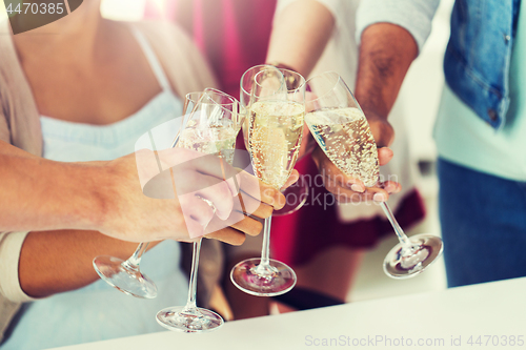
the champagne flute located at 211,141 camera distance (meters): 0.463
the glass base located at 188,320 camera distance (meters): 0.499
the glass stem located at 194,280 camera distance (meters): 0.508
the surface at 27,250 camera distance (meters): 0.565
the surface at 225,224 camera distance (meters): 0.473
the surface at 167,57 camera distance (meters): 0.671
